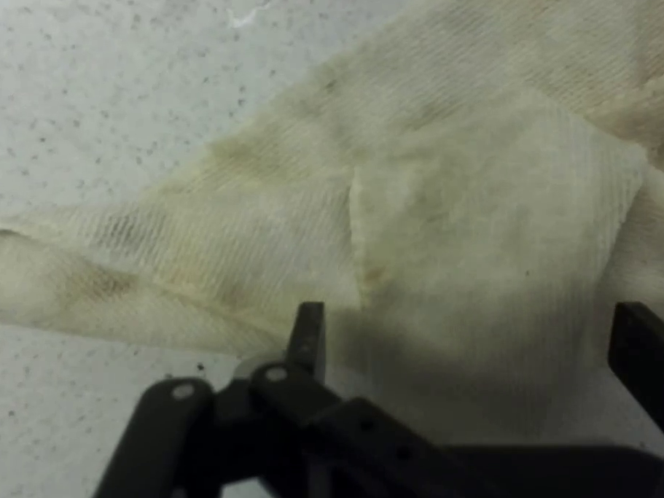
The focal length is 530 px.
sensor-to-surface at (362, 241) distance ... 18 cm.
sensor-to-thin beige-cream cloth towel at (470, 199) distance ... 17 cm.
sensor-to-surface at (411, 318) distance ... 18 cm.
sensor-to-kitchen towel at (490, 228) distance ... 17 cm.
